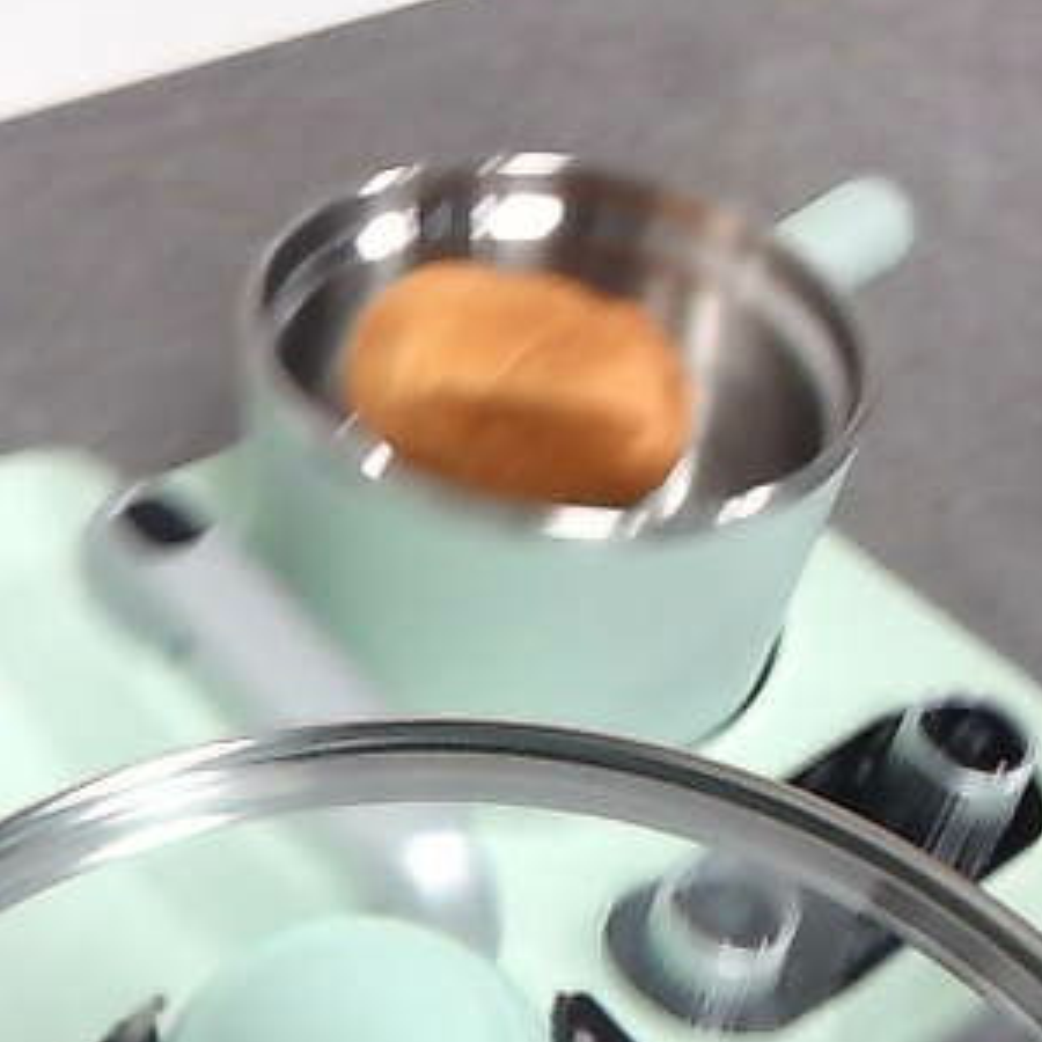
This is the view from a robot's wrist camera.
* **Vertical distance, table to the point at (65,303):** 0.00 m.
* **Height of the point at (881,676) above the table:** 0.06 m.
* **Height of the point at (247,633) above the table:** 0.12 m.
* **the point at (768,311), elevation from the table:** 0.12 m.
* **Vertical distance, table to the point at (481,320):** 0.14 m.
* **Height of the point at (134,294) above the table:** 0.00 m.
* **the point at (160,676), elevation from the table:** 0.09 m.
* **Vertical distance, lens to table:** 0.37 m.
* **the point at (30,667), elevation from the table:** 0.09 m.
